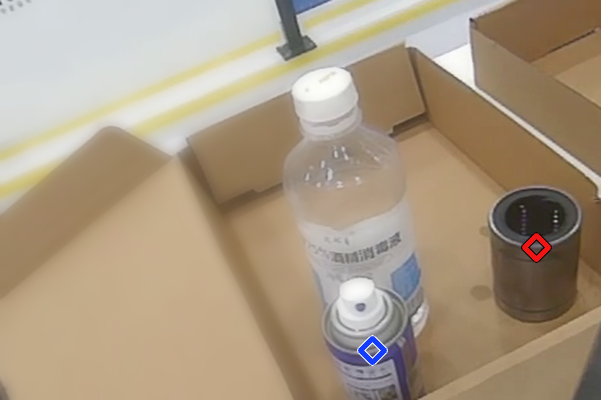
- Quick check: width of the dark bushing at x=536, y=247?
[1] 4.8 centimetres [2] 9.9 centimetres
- 1
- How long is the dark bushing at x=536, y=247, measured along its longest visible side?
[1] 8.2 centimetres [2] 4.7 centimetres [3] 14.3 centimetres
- 1
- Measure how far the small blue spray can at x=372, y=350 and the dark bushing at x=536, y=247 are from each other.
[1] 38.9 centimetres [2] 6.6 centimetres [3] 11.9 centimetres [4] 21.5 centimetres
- 3
